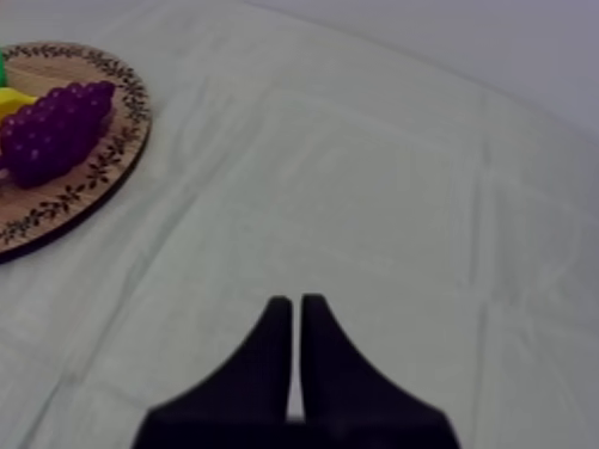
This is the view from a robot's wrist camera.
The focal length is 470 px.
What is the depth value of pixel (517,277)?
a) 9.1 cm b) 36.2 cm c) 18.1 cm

b)

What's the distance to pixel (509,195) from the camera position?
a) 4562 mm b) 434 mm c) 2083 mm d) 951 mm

b)

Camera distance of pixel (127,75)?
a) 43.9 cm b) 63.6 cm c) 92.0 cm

a)

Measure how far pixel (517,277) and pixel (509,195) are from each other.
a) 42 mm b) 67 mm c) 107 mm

c)

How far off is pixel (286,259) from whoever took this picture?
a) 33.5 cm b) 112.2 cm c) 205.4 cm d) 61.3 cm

a)

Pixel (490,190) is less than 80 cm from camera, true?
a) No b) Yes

b)

